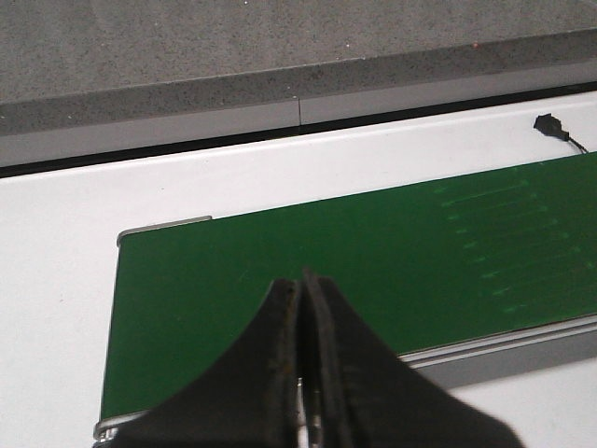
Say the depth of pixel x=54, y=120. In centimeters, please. Depth: 50.7 cm.
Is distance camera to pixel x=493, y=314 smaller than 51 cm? yes
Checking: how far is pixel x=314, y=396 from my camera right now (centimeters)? Depth: 9.5 cm.
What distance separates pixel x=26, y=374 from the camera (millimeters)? About 372 mm.
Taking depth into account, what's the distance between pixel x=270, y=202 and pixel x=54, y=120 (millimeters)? Looks like 255 mm.
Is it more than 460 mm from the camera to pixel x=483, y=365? no
